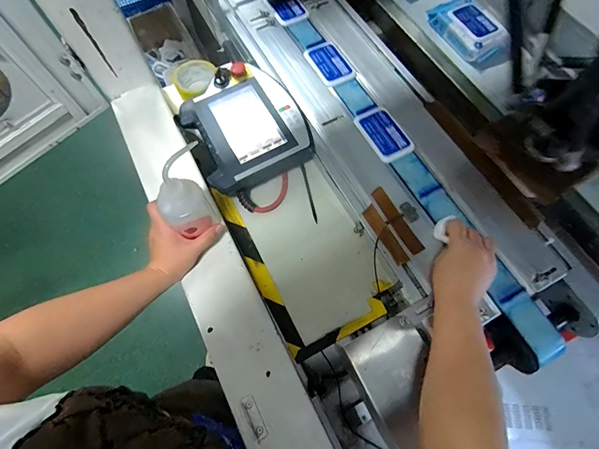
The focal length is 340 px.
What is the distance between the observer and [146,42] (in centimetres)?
161.4

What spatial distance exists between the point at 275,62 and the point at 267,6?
14.6cm

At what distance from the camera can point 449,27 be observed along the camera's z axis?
73.5cm

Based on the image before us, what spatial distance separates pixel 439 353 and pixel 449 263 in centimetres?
12.5

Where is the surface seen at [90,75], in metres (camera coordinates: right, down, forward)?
(-0.372, -0.265, 0.601)

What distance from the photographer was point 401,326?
47.4 centimetres

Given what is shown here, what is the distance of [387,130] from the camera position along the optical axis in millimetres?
617

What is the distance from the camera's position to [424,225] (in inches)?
21.52

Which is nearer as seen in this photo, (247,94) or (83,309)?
(83,309)

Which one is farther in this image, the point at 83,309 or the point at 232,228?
the point at 232,228

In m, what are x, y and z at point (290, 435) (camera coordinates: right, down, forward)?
(-0.011, 0.271, 0.434)

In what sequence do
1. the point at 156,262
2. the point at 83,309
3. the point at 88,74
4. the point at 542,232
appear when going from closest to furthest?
the point at 83,309, the point at 156,262, the point at 542,232, the point at 88,74

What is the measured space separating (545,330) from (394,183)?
0.309m

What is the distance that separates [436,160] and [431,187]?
2.58 inches

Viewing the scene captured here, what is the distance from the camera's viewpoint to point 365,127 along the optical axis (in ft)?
2.045

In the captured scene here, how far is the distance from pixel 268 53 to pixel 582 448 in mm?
1191

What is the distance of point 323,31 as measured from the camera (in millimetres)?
725

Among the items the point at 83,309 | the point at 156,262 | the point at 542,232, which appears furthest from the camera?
the point at 542,232

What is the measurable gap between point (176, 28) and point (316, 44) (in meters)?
1.221

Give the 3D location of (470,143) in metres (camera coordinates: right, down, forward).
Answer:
(0.291, -0.138, 0.576)

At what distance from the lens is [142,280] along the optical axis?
0.464 m

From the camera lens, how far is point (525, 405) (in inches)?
34.16

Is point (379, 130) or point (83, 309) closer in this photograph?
point (83, 309)
